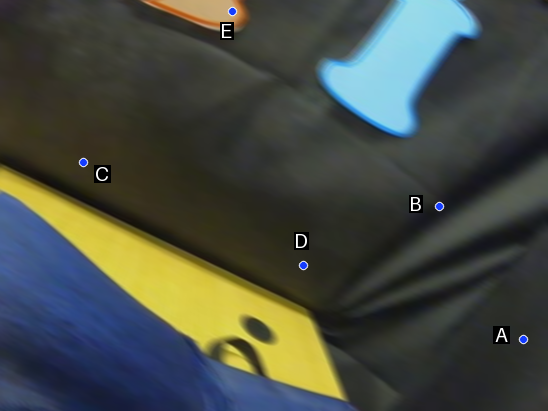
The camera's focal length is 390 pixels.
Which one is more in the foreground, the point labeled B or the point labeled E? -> The point labeled E
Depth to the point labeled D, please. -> 0.600 metres
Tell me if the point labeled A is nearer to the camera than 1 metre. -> Yes
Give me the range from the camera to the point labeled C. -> 0.477 metres
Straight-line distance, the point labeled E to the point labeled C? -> 0.309 metres
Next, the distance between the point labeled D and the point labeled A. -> 0.490 metres
